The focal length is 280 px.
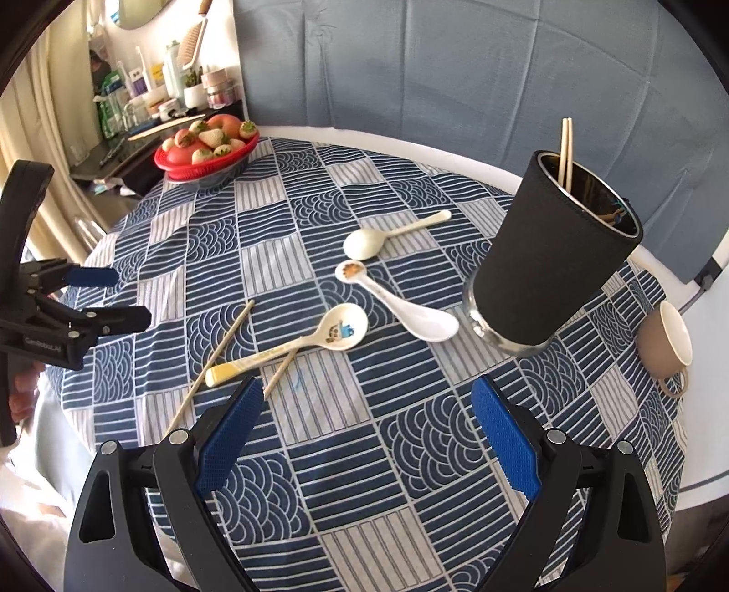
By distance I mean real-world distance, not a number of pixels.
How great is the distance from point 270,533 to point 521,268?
11.08 inches

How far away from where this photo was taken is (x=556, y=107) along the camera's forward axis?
11.38 inches

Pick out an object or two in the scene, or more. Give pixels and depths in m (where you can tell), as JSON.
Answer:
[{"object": "beige mug", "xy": [665, 346]}, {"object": "black utensil holder", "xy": [555, 254], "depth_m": 0.157}, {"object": "cluttered shelf", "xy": [150, 100]}, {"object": "cartoon-print spoon", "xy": [319, 339], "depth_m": 0.239}]

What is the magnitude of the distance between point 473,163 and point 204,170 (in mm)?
455

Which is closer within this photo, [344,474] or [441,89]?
[344,474]

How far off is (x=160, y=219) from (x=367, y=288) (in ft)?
1.122

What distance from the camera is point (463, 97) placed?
0.357 meters

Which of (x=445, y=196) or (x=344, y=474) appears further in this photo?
(x=445, y=196)

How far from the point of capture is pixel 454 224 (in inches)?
13.60

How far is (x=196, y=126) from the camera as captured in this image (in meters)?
0.307

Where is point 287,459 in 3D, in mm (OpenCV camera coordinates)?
(-59, 121, 186)

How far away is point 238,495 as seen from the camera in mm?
165

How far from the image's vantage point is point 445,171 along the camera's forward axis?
0.416m

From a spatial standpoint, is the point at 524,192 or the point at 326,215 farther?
the point at 326,215

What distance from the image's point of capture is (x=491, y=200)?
0.383 m

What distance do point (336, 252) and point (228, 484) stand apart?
25.5 centimetres

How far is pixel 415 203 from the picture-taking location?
365 millimetres

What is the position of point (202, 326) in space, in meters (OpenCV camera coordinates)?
(-0.160, 0.024, 0.246)
